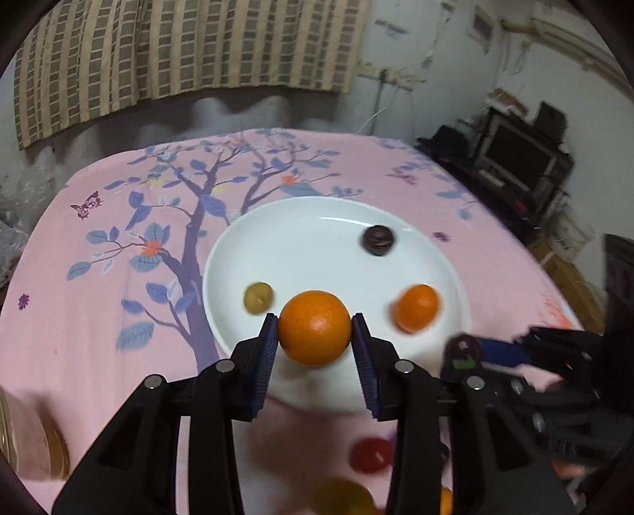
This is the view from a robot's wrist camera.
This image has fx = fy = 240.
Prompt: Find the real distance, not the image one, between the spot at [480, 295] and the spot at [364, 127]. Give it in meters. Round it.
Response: About 1.02 meters

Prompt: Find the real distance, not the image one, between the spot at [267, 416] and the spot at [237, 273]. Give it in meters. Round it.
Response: About 0.13 meters

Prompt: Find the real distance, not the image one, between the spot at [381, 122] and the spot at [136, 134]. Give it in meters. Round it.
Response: About 1.10 meters

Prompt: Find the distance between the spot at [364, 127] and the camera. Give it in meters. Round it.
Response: About 1.03 meters

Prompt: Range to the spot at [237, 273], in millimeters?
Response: About 227 millimeters

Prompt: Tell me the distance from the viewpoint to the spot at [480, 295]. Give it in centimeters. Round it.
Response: About 27 centimeters

